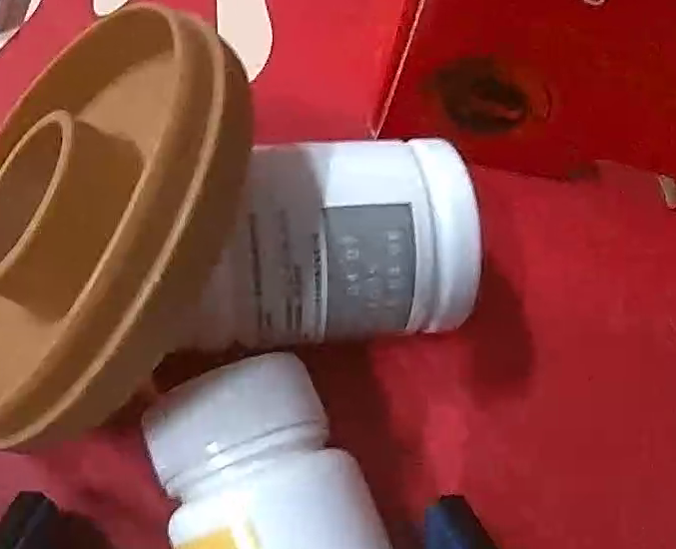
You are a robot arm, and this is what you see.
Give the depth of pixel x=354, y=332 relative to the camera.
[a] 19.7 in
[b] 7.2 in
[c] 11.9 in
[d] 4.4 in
[d]
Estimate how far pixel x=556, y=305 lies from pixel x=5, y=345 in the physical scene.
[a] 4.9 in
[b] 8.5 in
[a]
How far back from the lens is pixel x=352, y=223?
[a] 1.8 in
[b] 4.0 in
[b]
